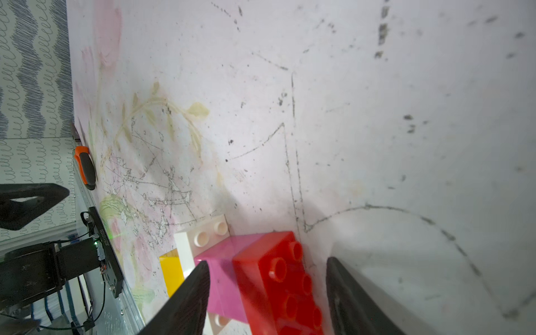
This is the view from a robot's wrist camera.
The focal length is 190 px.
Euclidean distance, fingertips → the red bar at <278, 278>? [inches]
0.5

